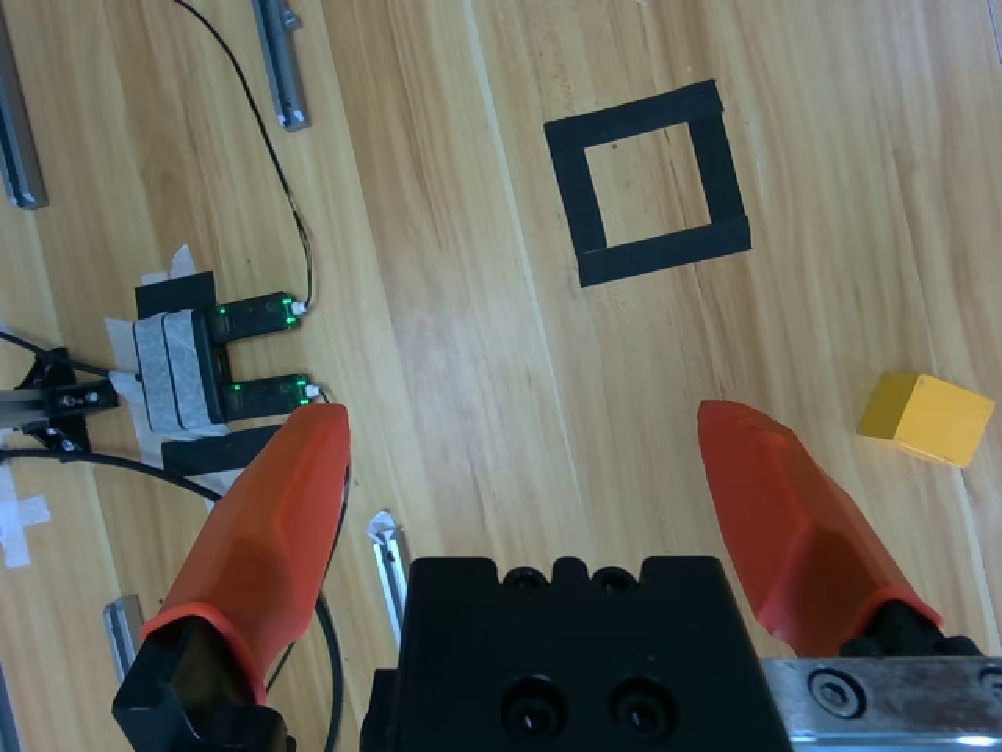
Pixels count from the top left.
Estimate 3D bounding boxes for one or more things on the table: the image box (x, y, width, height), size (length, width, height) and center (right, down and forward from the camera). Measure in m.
1. yellow block: [858, 373, 136, 94]; [0.046, 0.040, 0.040]; [0.229, 0.023, 0.334] m
2. black metal bracket: [14, 348, 105, 105]; [0.060, 0.059, 0.018]; [-0.290, 0.018, 0.398] m

